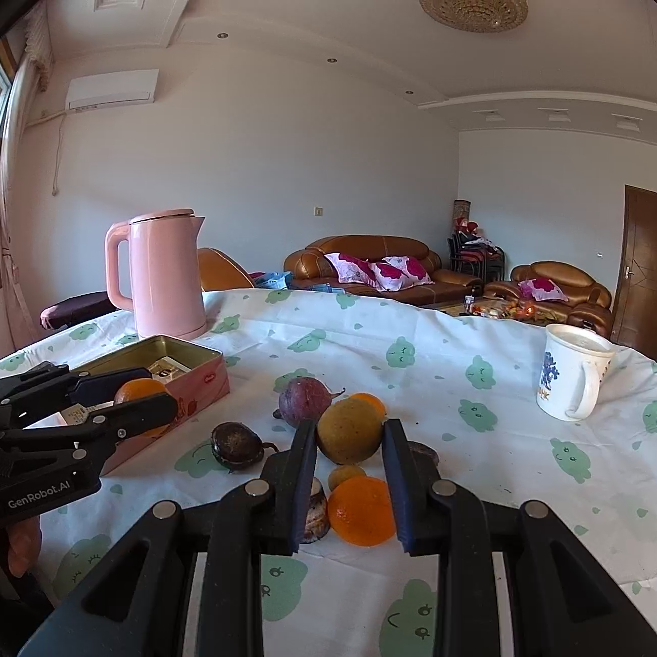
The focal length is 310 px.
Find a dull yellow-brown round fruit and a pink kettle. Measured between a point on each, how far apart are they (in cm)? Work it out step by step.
Dull yellow-brown round fruit: pixel (349, 427), depth ~ 11.0 cm
Pink kettle: pixel (165, 272), depth ~ 44.3 cm
Offset across the image ~ 34.2 cm
Depth offset = 44.3 - 11.0 = 33.3 cm
Straight-line distance = sqrt(offset across the image**2 + depth offset**2) = sqrt(34.2**2 + 33.3**2) = 47.7 cm
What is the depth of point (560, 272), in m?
2.983
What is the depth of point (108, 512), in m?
0.159
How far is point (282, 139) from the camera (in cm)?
241.8
